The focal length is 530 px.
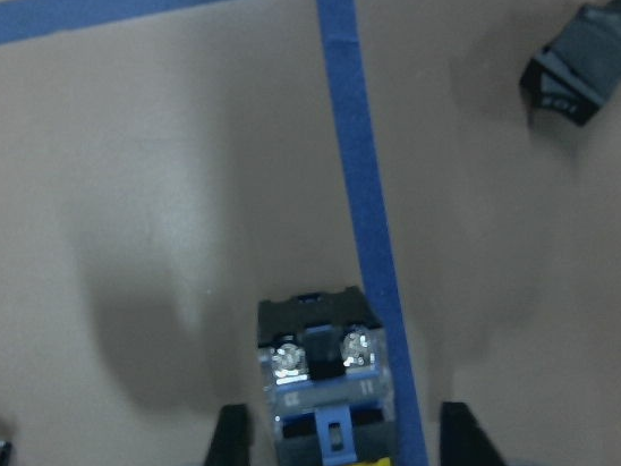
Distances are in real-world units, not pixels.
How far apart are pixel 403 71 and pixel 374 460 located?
0.101 meters

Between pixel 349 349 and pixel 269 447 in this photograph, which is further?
pixel 269 447

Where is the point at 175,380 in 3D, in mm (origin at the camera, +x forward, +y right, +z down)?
(152, -40, 43)

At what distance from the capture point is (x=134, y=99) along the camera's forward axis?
138 mm

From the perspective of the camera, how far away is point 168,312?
14.9cm

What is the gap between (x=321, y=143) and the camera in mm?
145

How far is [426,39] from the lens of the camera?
14.3 cm

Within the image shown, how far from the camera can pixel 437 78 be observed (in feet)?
0.475

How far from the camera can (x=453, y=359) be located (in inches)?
6.29

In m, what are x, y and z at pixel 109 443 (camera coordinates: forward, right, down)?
(0.154, -0.060, 0.063)

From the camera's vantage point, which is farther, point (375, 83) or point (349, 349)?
point (375, 83)

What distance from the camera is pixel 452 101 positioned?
14.6 cm

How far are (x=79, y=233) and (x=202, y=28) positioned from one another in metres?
0.064

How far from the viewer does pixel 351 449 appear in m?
0.125

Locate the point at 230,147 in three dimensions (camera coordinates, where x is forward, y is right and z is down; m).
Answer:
(0.143, -0.022, -0.023)

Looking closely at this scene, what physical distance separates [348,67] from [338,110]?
0.012 meters

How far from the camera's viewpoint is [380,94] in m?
0.144

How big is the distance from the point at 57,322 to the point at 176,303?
34 millimetres

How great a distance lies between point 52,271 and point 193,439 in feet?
0.210

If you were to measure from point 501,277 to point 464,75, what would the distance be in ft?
0.194
